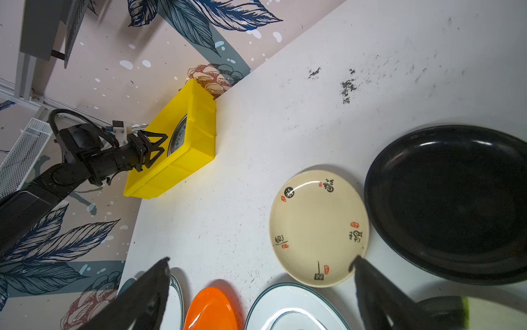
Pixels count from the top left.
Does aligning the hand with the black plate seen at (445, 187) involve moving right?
Yes.

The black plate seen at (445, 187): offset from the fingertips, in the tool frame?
20.3 centimeters right, 2.7 centimeters down and 10.5 centimeters forward.

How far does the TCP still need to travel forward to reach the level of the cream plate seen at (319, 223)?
14.8 centimeters.

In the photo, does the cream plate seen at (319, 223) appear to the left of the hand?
No.

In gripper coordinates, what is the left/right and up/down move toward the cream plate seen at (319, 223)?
8.8 centimeters right and 11.6 centimeters down.

